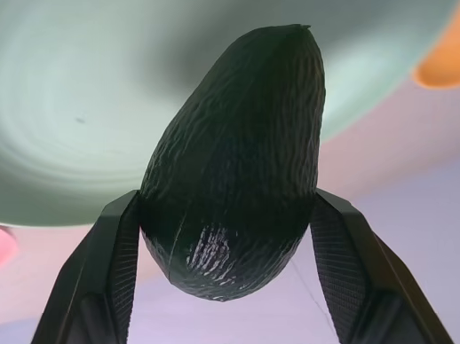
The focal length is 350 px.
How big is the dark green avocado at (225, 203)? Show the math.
Actual size ≈ 9.0 cm
Edge pixels: (210, 299), (253, 30)
Size in pixels = √((253 − 210)² + (299 − 30)²) = 272 px
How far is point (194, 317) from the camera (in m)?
0.65
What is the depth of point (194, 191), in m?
0.10
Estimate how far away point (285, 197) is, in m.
0.10
